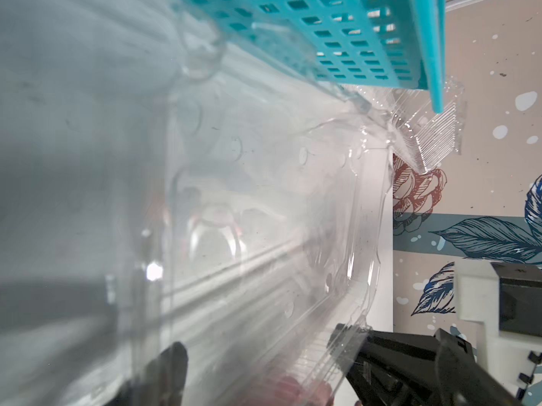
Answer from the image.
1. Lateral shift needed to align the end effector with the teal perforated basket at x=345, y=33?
1.5 centimeters to the right
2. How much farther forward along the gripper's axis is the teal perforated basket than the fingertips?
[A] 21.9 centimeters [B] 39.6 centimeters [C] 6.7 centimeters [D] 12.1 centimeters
[C] 6.7 centimeters
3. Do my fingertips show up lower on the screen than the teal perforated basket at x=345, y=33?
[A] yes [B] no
[A] yes
